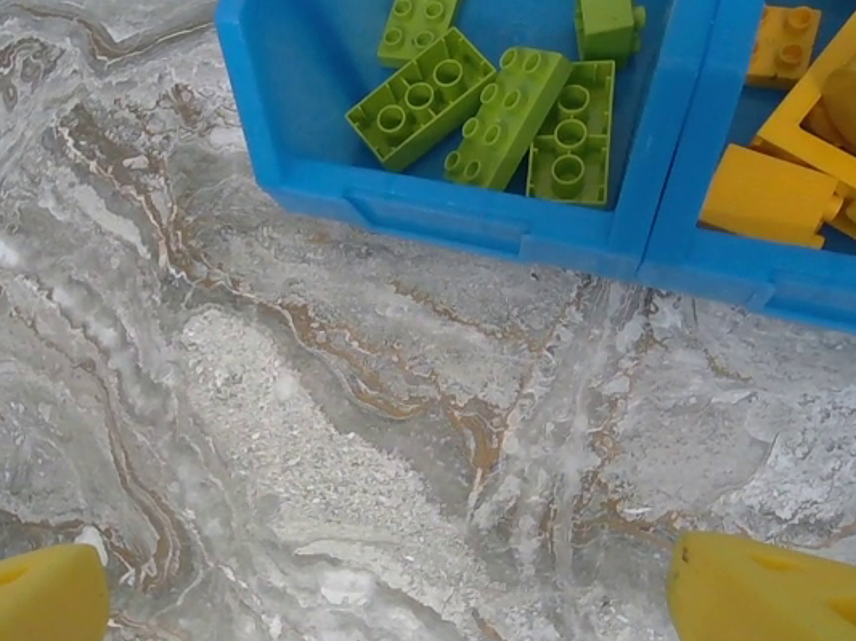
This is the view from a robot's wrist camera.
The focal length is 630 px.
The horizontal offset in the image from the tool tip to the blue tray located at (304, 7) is 2.9 centimeters left.
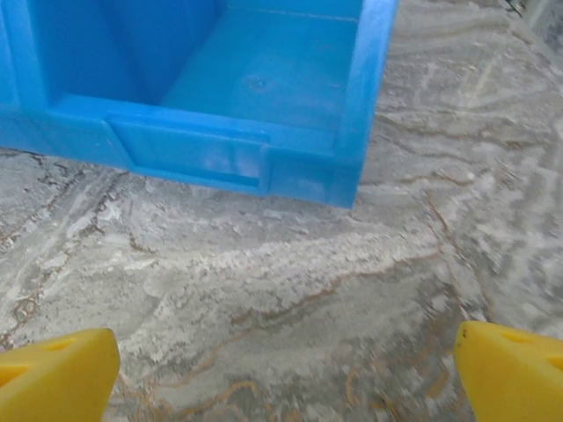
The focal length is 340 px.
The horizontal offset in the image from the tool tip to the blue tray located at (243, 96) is 2.8 centimeters left.
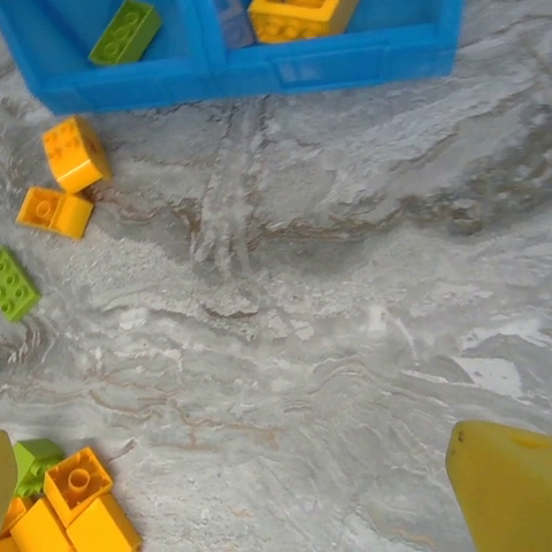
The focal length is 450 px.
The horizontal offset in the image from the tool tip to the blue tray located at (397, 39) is 10.2 centimeters right.
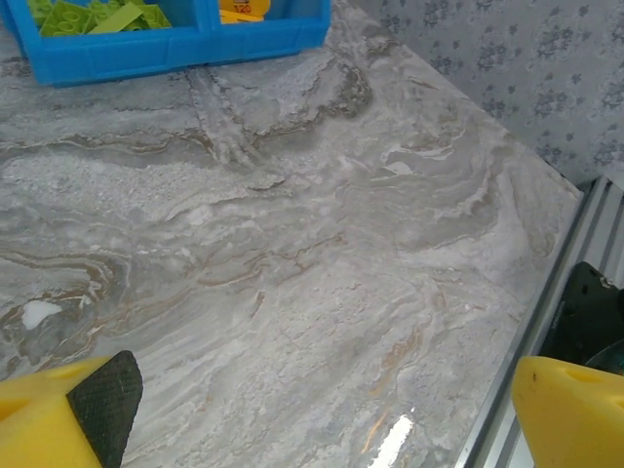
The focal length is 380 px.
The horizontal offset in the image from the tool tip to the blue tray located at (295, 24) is 2.9 centimeters left.
